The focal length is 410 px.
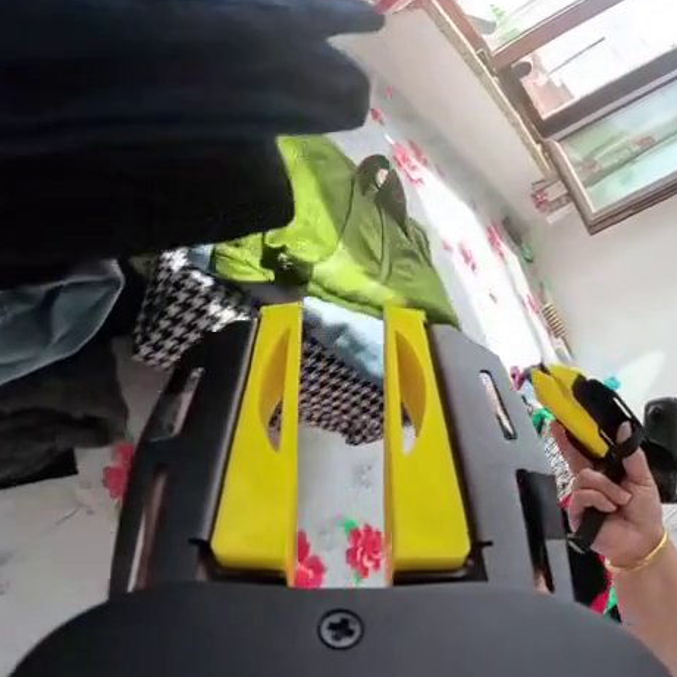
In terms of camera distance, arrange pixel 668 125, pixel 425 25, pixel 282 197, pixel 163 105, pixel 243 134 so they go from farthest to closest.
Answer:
pixel 668 125
pixel 425 25
pixel 282 197
pixel 243 134
pixel 163 105

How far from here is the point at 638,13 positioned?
120.6cm

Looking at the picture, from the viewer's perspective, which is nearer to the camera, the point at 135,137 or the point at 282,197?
the point at 135,137

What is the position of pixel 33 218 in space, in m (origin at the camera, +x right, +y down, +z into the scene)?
(-0.148, -0.055, 0.161)

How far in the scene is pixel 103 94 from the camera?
0.417 feet

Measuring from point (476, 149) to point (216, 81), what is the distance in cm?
186.9

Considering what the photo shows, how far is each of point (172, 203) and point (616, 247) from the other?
235.5 cm

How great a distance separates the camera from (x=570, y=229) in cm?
207.8

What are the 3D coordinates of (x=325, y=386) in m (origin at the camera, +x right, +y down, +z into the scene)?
(-0.012, 0.044, 0.376)

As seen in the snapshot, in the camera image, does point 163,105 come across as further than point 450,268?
No

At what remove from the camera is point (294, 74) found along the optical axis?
0.18 m

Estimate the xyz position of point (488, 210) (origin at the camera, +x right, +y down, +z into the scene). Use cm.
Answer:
(75.6, -63.8, 192.5)

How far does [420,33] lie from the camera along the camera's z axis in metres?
1.17

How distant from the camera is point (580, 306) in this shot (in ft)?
6.66

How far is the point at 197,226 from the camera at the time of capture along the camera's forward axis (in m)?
0.22

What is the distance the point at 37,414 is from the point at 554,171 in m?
2.29

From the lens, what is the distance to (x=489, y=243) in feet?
5.60

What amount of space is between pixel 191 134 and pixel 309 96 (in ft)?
0.22

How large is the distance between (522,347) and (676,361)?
0.97 meters

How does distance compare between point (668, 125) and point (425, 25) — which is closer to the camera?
point (425, 25)

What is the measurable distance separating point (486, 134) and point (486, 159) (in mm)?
167

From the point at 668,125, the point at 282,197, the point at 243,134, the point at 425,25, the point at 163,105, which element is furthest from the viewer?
the point at 668,125

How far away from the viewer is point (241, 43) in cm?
15.1
